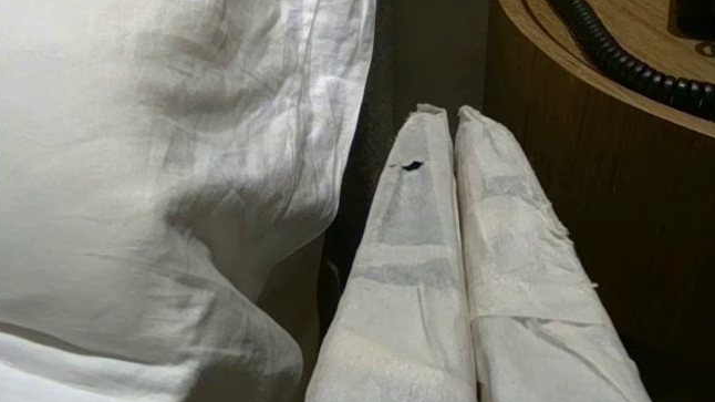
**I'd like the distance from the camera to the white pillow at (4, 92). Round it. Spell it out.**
twenty-eight centimetres

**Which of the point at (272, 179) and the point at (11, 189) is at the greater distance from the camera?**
the point at (272, 179)

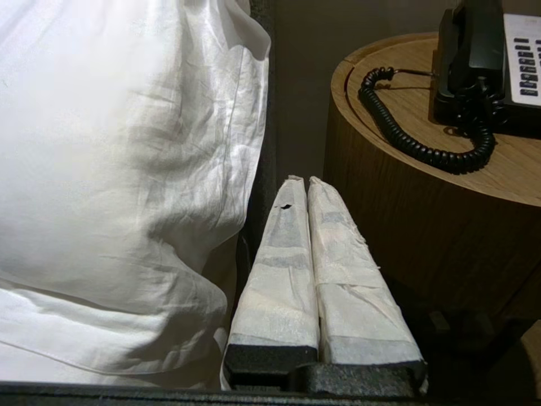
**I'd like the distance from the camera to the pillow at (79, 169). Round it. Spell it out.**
twenty-five centimetres

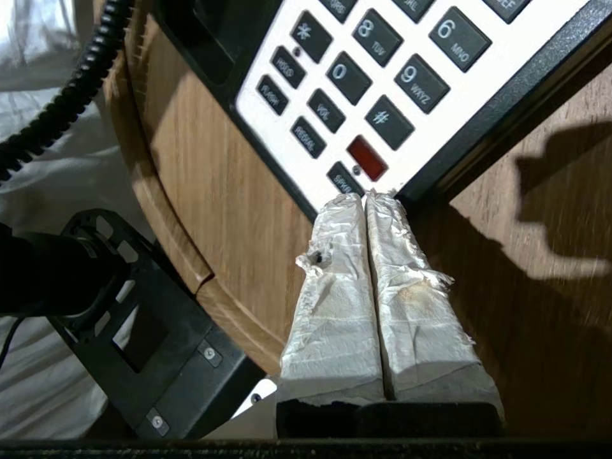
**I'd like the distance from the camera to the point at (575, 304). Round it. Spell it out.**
fourteen centimetres

